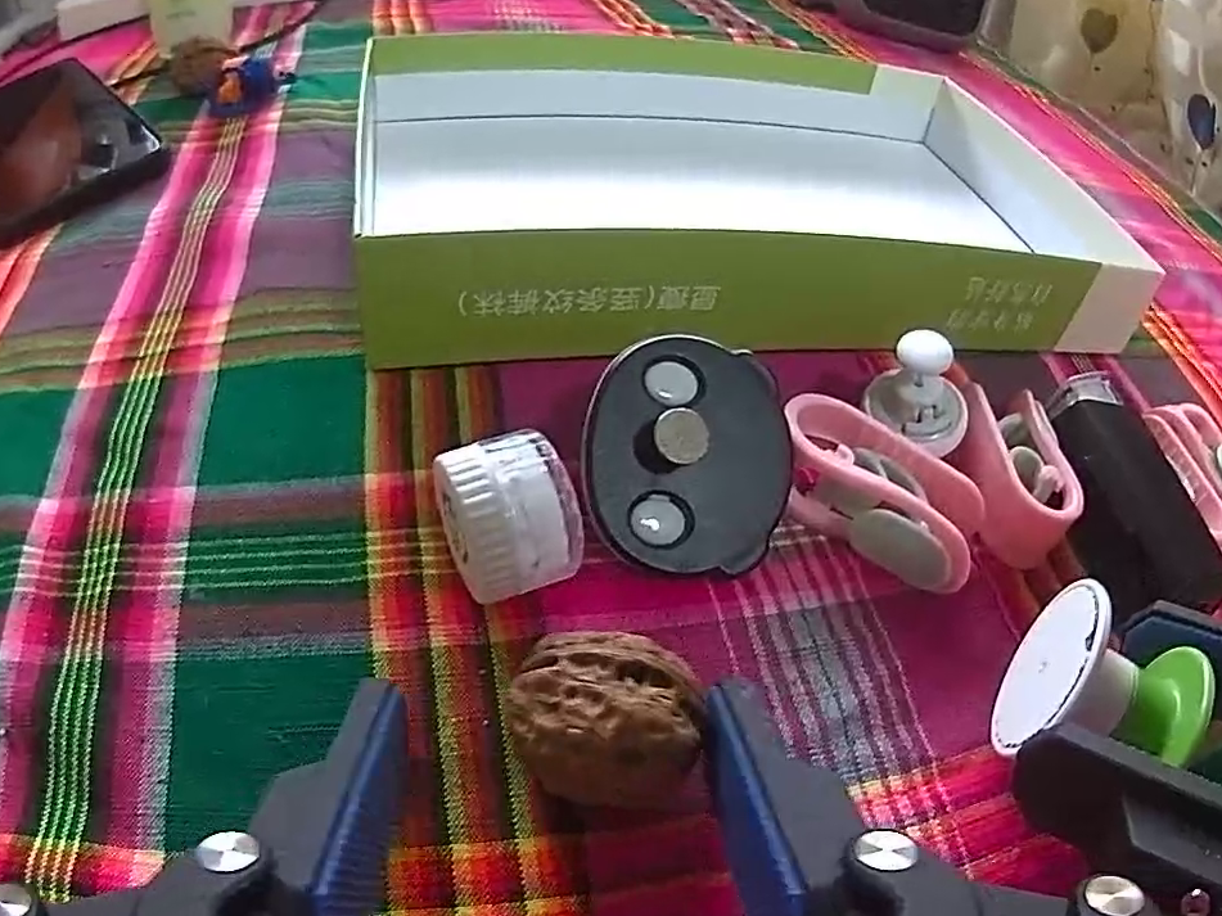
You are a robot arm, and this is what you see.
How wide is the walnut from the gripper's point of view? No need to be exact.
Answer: 3 centimeters
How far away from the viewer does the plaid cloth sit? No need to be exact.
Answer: 15 centimeters
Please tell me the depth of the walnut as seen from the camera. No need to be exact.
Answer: 11 centimeters
